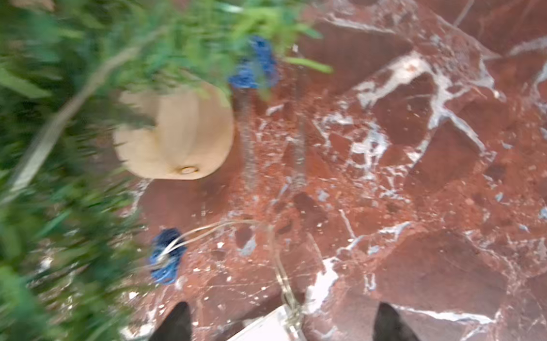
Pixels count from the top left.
I want to know how far the spot at (426, 74) is from the spot at (482, 190).
A. 3.7 centimetres B. 1.8 centimetres C. 7.8 centimetres
Answer: C
Tell me how far into the scene the spot at (426, 74) sits, measured from the camera.
A. 6.2 centimetres B. 11.6 centimetres C. 21.7 centimetres
Answer: C
Give me the depth of the spot at (289, 207).
A. 25.3 centimetres B. 42.5 centimetres C. 15.0 centimetres D. 71.4 centimetres
Answer: A
Give me the depth of the spot at (417, 15).
A. 22.0 centimetres B. 10.7 centimetres
Answer: A
